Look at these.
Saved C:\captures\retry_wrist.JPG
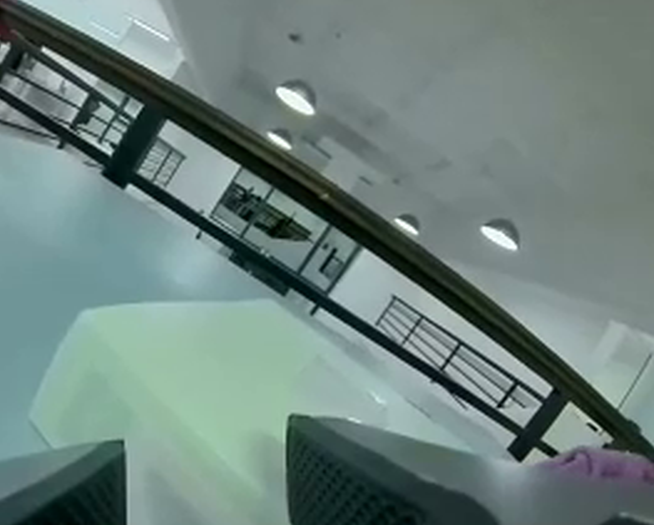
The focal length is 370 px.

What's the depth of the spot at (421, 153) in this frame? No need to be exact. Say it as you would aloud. Five hundred eighty centimetres.
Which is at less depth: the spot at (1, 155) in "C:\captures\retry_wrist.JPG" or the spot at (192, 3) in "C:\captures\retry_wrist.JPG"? The spot at (1, 155) in "C:\captures\retry_wrist.JPG".
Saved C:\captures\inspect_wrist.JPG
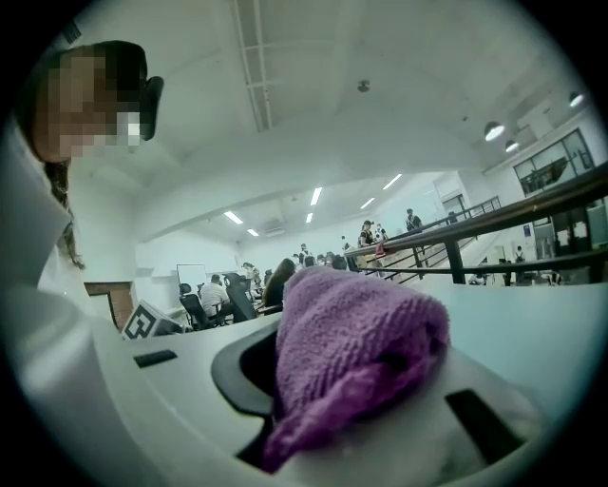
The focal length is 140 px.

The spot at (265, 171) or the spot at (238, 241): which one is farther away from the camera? The spot at (238, 241).
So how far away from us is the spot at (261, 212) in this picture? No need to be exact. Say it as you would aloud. Four hundred thirty-six centimetres.
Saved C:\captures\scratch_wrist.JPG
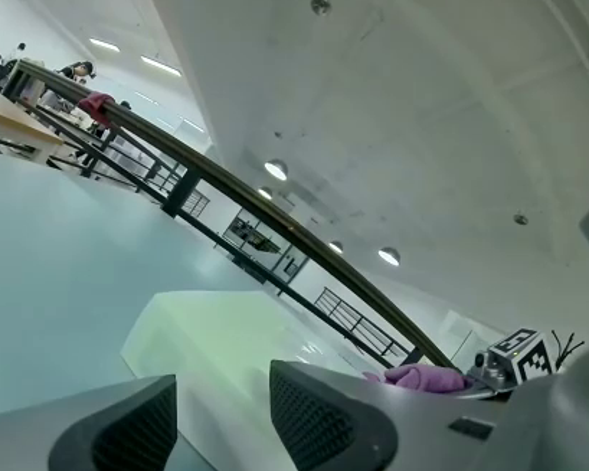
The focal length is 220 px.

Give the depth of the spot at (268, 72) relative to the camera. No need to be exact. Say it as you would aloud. Three hundred thirty-eight centimetres.
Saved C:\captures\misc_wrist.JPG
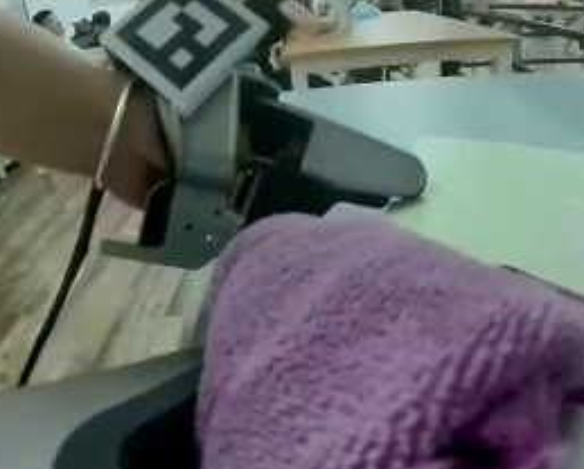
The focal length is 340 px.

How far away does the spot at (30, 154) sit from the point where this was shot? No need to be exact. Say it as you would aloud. Fifteen centimetres.
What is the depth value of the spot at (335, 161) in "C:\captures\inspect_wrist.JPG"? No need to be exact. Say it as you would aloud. Two hundred twenty-four centimetres.
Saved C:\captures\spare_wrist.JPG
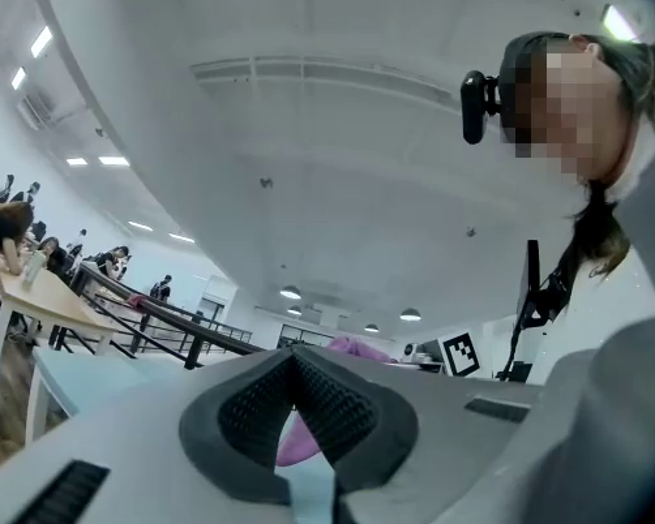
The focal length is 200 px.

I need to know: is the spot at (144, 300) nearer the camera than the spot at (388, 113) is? Yes.
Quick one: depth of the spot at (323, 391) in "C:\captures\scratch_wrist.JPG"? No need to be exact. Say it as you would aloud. Eight centimetres.
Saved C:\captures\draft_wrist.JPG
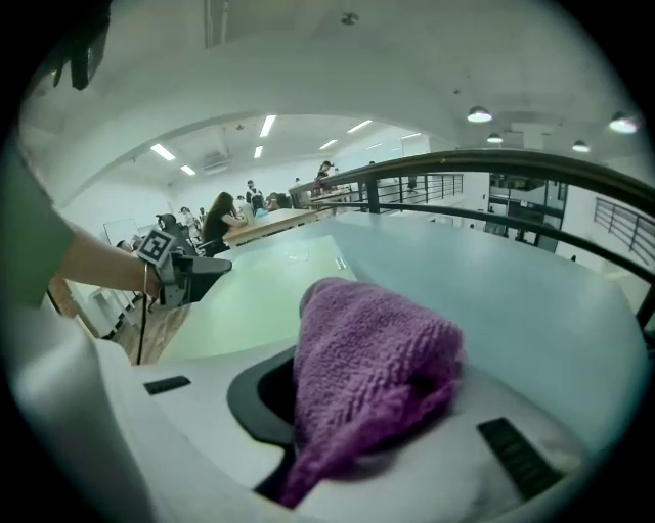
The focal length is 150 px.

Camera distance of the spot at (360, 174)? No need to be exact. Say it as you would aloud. Eighty-five centimetres.
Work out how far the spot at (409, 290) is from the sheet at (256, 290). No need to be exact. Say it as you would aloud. Twenty-three centimetres.
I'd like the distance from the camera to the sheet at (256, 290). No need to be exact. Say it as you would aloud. Twenty centimetres.
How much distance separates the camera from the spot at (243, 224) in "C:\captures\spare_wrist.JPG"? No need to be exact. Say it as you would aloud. Four hundred sixteen centimetres.
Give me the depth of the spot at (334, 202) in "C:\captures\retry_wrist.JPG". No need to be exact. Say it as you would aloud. Eighty-six centimetres.
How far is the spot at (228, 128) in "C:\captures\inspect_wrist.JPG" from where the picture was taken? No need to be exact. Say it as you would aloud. One hundred ninety-five centimetres.
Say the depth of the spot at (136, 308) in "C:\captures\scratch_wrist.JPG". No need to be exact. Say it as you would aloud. Sixteen centimetres.
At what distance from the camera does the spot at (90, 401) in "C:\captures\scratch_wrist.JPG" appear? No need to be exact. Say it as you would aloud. Four centimetres.
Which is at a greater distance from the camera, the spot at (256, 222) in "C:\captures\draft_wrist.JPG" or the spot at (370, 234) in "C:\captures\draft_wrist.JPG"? The spot at (256, 222) in "C:\captures\draft_wrist.JPG".
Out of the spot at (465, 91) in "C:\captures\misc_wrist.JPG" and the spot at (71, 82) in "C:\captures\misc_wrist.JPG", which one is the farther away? The spot at (465, 91) in "C:\captures\misc_wrist.JPG".
